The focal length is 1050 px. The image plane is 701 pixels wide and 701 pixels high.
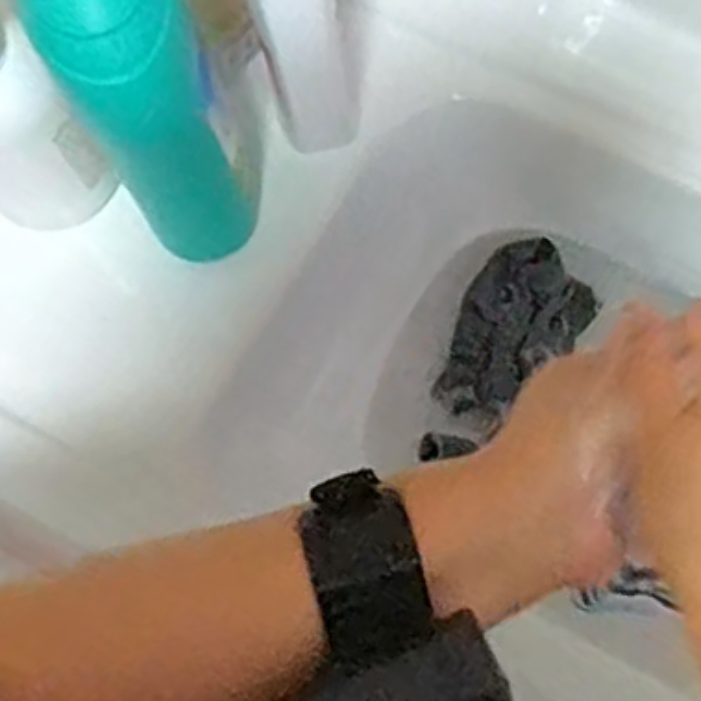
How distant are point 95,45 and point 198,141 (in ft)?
0.29

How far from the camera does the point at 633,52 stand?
2.053ft

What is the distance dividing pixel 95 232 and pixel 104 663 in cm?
41.6

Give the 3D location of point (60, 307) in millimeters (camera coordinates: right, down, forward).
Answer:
(-183, -27, 684)

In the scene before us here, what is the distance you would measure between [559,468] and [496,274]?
362 millimetres

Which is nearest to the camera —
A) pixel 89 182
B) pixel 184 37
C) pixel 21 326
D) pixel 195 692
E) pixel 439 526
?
pixel 195 692

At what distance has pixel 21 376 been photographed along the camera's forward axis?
0.68 meters

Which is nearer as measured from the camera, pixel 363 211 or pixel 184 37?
pixel 184 37

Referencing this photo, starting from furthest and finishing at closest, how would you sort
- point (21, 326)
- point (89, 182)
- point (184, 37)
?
point (21, 326) → point (89, 182) → point (184, 37)

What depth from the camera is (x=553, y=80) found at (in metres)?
0.64

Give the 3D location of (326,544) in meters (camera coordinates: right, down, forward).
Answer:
(-0.007, 0.064, 0.345)

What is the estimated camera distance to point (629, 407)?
36.3 centimetres

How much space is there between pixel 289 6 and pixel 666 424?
0.929ft

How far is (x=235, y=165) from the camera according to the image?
575 mm

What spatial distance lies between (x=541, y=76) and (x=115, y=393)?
1.117 feet

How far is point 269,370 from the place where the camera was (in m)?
0.60

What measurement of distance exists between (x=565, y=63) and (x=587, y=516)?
364 mm

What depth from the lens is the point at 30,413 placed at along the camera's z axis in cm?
68.8

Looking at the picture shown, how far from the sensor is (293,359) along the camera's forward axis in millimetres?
605

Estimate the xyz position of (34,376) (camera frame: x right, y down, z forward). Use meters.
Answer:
(-0.200, 0.017, 0.685)

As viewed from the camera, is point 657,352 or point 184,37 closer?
point 657,352

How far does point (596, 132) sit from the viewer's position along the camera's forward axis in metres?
0.64

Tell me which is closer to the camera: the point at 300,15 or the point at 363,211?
the point at 300,15
